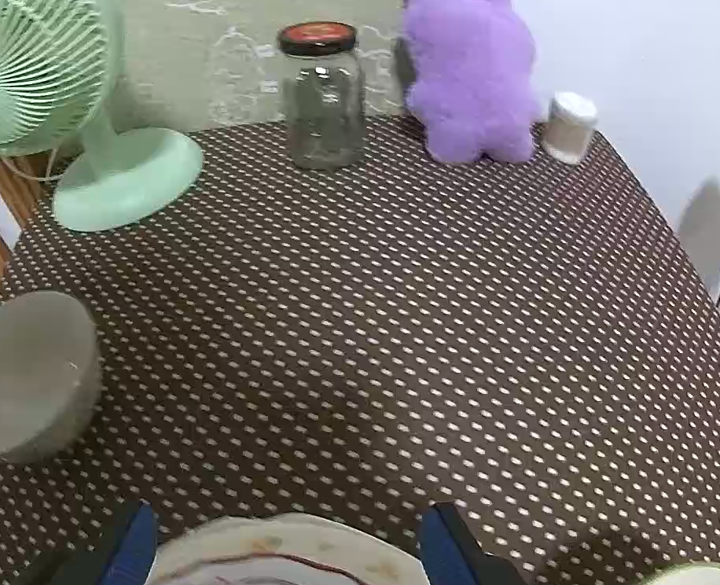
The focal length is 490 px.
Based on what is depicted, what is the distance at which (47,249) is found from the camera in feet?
1.34

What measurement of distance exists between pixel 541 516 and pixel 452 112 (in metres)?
0.36

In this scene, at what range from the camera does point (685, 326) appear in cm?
36.3

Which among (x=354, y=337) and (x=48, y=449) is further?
(x=354, y=337)

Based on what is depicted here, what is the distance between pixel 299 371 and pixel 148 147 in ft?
1.06

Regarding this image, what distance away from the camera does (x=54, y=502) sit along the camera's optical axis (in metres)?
0.25

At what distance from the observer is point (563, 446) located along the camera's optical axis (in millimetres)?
289

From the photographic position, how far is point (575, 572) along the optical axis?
0.769 feet

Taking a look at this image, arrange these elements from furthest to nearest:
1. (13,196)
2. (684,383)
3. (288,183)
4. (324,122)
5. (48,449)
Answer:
(13,196) > (288,183) > (324,122) > (684,383) > (48,449)

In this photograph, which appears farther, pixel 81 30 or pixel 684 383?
pixel 684 383

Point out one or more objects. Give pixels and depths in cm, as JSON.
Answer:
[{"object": "dotted table", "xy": [369, 319], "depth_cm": 35.2}]

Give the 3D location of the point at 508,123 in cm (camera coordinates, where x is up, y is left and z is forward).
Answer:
(17.1, -15.0, 45.0)

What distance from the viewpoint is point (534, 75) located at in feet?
1.75

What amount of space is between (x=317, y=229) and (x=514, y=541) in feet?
0.95

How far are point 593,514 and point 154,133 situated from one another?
0.55m

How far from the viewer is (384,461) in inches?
11.02

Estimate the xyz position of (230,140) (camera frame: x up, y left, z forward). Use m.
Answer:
(0.177, 0.139, 0.519)

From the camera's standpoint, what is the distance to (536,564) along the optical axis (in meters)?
0.24
